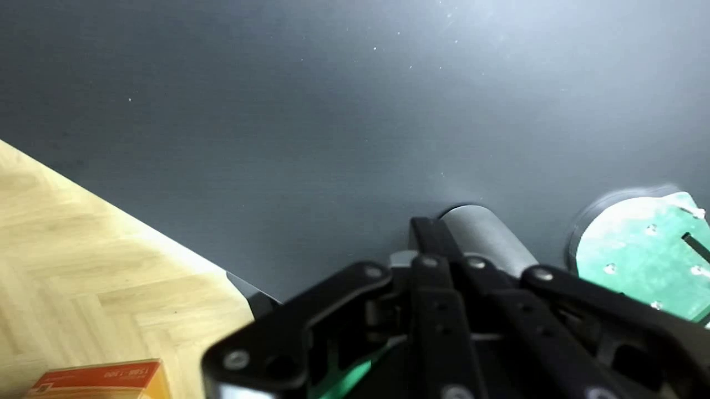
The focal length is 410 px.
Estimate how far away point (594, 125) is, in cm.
49.8
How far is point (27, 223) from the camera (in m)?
1.288
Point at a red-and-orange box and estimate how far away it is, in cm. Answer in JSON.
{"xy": [105, 380], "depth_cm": 143.2}
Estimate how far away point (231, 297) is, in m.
1.396
